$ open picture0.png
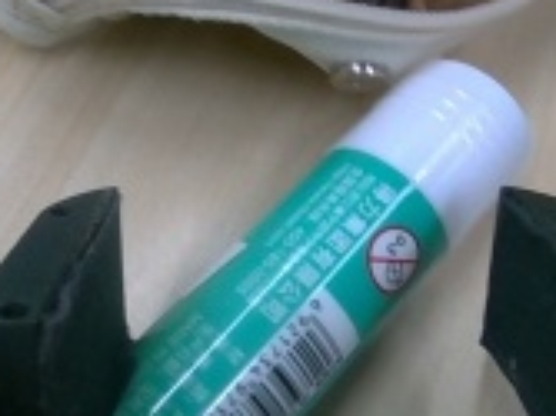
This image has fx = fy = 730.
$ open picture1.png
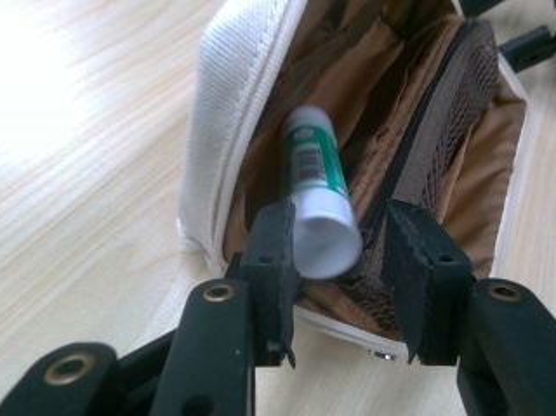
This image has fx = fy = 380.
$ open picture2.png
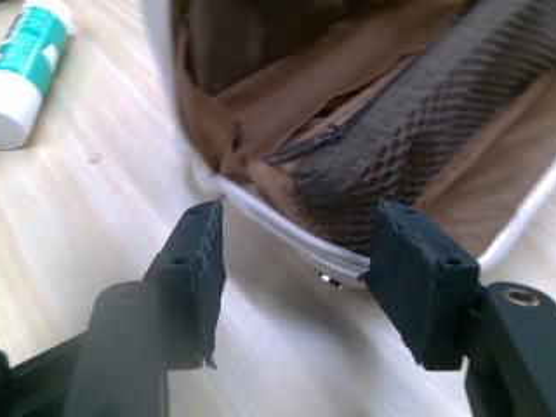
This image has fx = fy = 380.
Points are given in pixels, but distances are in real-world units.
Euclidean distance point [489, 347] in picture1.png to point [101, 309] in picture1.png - 14.3 cm.
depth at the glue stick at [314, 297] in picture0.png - 9.6 cm.
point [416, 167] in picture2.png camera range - 13.8 cm.
